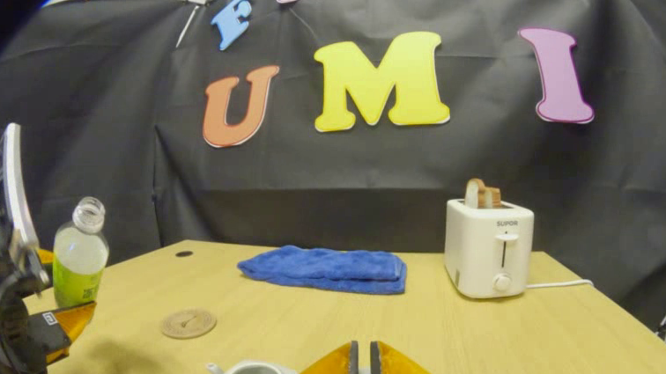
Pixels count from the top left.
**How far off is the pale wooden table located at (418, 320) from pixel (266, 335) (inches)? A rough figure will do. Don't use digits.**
Nine inches

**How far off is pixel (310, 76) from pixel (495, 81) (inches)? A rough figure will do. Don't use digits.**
Twenty inches

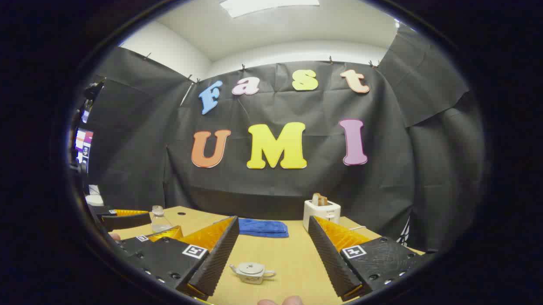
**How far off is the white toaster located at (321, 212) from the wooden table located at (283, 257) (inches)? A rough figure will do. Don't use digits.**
Ten inches

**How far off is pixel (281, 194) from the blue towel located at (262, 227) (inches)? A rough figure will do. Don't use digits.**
Ten inches

